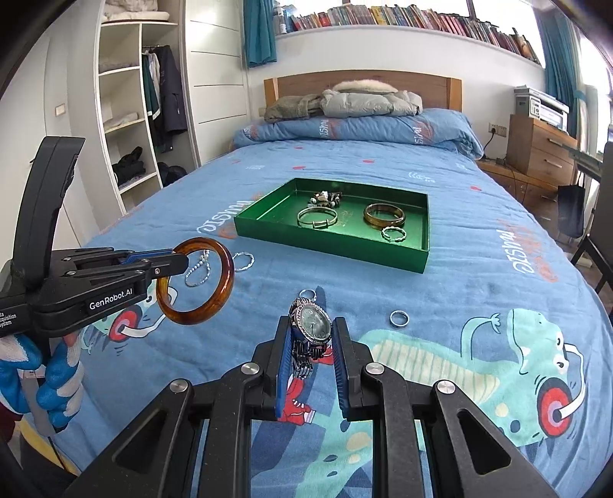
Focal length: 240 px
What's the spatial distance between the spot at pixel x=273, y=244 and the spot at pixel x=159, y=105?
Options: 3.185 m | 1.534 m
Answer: 1.534 m
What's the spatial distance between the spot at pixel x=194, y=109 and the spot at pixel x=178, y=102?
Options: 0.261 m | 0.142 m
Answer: 0.142 m
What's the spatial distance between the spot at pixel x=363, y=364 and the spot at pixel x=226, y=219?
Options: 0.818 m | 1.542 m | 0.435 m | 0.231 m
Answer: 0.435 m
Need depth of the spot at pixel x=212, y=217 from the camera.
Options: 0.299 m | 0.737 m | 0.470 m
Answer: 0.470 m
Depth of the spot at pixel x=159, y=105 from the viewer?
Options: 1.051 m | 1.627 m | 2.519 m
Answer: 1.051 m
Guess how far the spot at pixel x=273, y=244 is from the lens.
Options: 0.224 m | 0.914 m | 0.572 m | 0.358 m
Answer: 0.358 m
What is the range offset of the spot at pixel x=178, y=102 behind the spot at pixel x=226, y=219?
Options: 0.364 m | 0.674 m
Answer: 0.674 m
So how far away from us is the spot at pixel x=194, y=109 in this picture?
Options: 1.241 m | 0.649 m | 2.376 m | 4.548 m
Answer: 1.241 m
